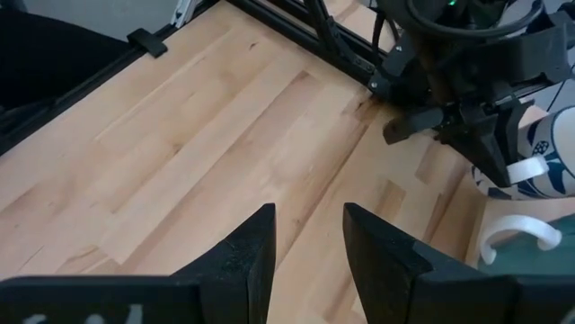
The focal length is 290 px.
Q1. What lateral offset separates the blue-and-white patterned mug from the gripper's fingertips? In centimeters, please. Leave out the unit. Count right as positive.
A1. 23.4

Q2. Along the approach axis only, how far from the fingertips to the blue-and-white patterned mug? In centimeters, please. Leave out the unit.
A2. 16.6

